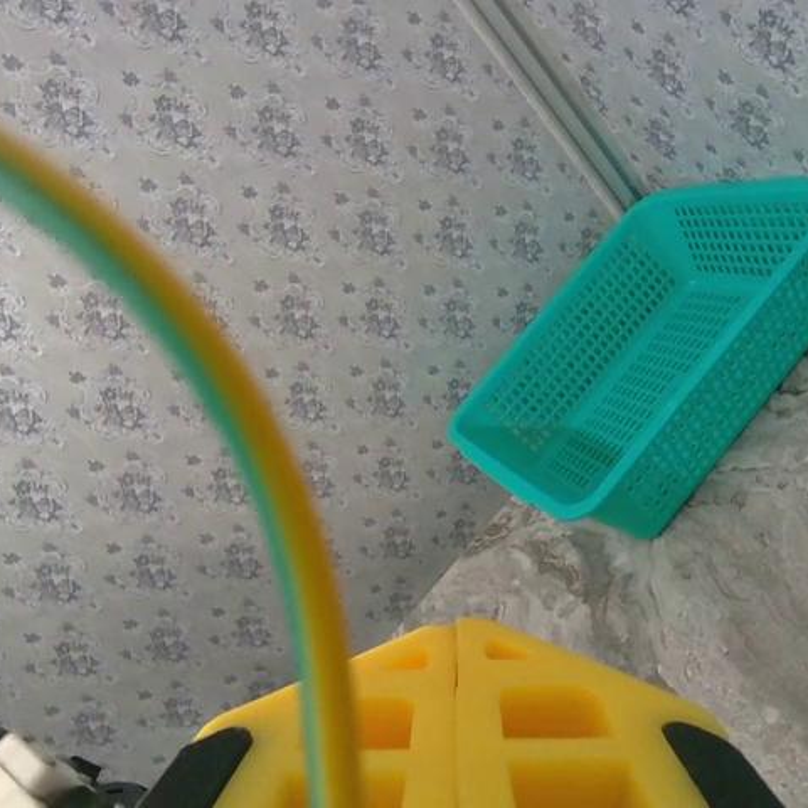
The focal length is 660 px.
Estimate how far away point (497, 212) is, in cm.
70.8
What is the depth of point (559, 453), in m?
0.702
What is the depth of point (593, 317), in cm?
71.4
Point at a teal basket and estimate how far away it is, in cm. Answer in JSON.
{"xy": [635, 379], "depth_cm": 69.5}
